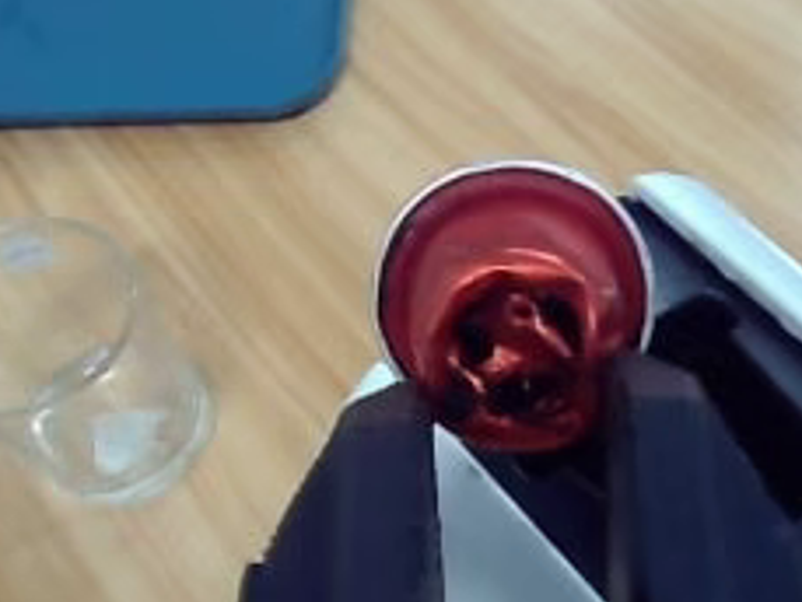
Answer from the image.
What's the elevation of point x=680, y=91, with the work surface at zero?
Its height is 0.0cm.

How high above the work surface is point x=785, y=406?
It's 21.6cm up.

